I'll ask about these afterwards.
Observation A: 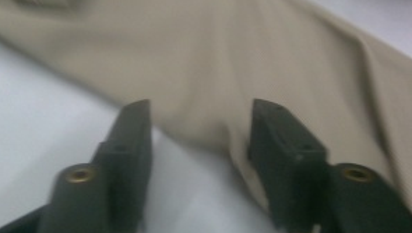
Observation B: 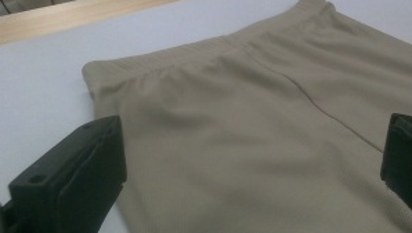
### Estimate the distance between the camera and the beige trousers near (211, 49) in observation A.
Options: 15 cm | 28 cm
15 cm

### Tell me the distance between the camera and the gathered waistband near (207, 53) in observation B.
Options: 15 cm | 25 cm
25 cm

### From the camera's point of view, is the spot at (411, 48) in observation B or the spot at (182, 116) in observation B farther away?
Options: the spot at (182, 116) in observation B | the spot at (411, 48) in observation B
the spot at (411, 48) in observation B

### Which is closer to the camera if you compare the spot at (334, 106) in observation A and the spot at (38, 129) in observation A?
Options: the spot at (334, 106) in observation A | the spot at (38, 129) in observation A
the spot at (38, 129) in observation A

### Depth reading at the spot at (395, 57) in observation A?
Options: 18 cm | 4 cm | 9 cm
18 cm

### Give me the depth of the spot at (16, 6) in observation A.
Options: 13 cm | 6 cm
13 cm

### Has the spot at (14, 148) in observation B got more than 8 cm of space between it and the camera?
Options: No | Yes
Yes

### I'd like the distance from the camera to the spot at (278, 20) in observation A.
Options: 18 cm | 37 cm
18 cm

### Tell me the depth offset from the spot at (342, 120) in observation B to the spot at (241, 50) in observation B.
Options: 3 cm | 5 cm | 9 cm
5 cm

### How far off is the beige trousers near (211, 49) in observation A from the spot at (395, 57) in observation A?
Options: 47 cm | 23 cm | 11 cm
11 cm

